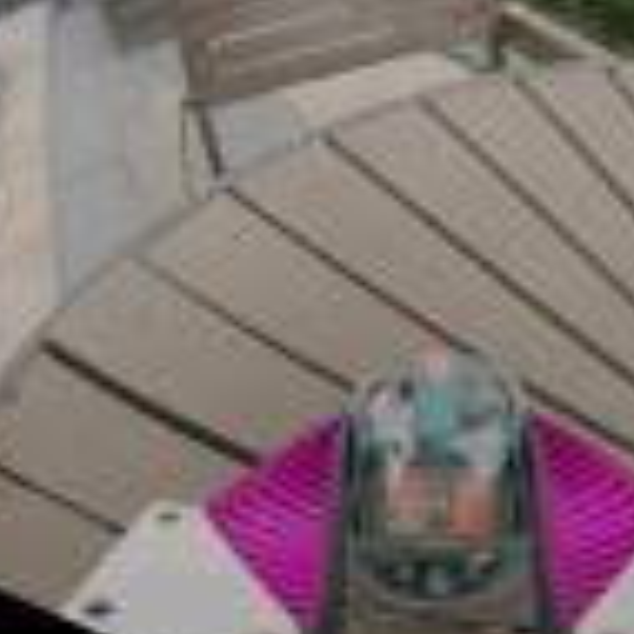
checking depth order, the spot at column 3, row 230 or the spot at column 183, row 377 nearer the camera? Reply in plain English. It looks like the spot at column 183, row 377 is nearer.
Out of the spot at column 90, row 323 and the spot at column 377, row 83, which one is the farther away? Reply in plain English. The spot at column 377, row 83 sits farther back.
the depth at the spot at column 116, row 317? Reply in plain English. Around 28.6 centimetres.
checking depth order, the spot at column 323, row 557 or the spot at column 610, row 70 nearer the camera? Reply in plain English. The spot at column 323, row 557 is in front.
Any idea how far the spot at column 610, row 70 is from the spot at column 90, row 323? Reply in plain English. 38.8 centimetres
